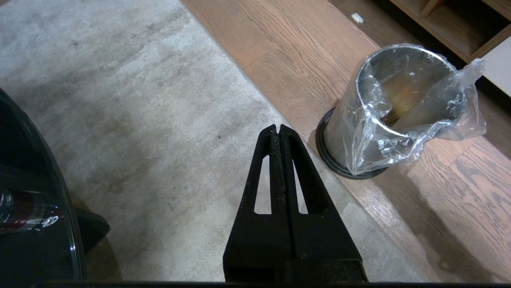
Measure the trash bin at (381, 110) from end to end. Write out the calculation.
Real span ≈ 39.6 cm
Opposite edges: (316, 136), (482, 72)
Apparent span = √((482 − 316)² + (136 − 72)²) = 178 px
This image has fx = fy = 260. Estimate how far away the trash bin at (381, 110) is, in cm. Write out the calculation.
Depth = focal length × real span ÷ apparent span = 260 × 39.6 ÷ 178 = 57.8 cm
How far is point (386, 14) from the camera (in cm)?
93.6
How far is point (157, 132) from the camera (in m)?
0.804
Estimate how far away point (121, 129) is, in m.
0.809
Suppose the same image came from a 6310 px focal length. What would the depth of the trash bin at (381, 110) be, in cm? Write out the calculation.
Depth = focal length × real span ÷ apparent span = 6310 × 39.6 ÷ 178 = 1403.8 cm
